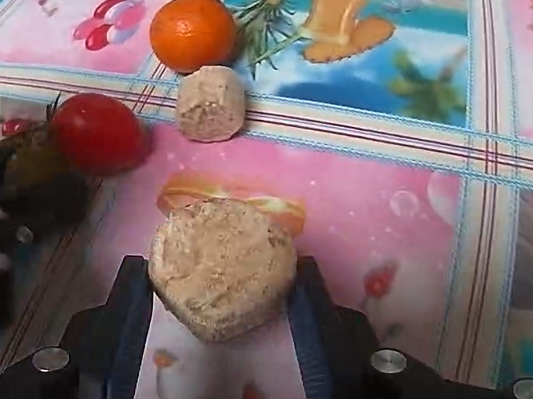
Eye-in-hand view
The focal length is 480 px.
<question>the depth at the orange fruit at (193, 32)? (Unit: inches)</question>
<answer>7.4</answer>
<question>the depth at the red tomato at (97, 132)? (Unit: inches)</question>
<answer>6.6</answer>
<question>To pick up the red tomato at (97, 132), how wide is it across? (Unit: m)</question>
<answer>0.035</answer>
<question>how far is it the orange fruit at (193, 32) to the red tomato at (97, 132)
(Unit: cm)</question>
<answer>5.5</answer>
